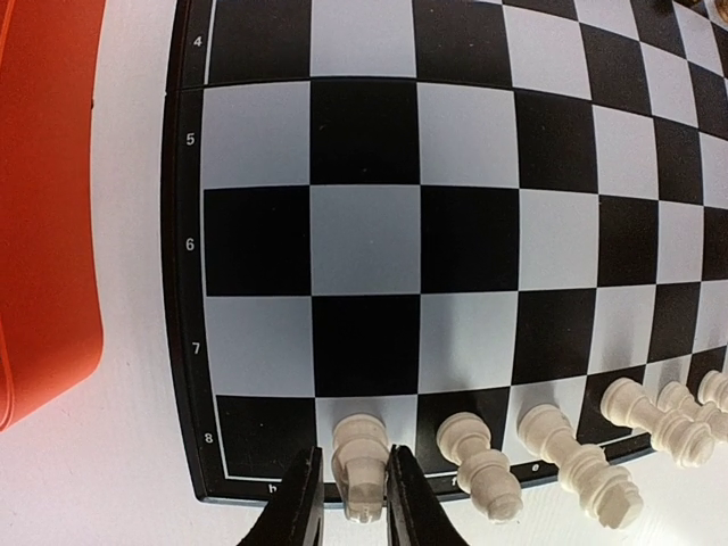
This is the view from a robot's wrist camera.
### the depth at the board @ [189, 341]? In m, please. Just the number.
0.111

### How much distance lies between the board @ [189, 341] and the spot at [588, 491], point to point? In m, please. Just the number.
0.121

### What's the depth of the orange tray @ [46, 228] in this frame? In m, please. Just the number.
0.094

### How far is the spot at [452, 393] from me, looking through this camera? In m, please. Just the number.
0.115

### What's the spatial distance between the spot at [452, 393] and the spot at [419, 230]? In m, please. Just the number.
0.052

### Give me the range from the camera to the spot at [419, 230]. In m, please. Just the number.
0.110

